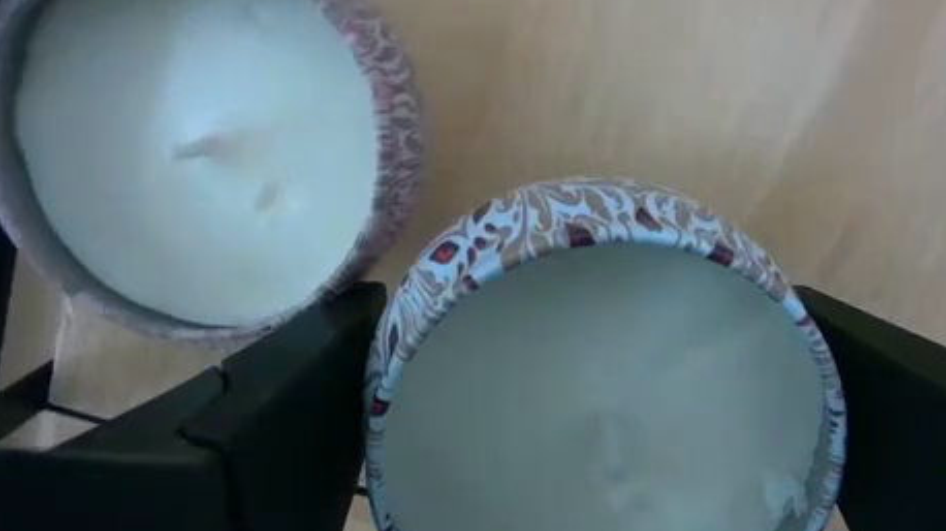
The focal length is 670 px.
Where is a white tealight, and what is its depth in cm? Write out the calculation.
Pixel: (195, 120)
Endpoints: (17, 137), (374, 137)
Apparent size = 374 - 17 = 357 px
Actual size ≈ 5.7 cm
Distance from the camera = focal length · actual size / apparent size = 670 · 5.7 / 357 = 10.7 cm
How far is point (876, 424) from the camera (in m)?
0.081
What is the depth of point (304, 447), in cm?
7.5
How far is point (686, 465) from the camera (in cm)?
8.4
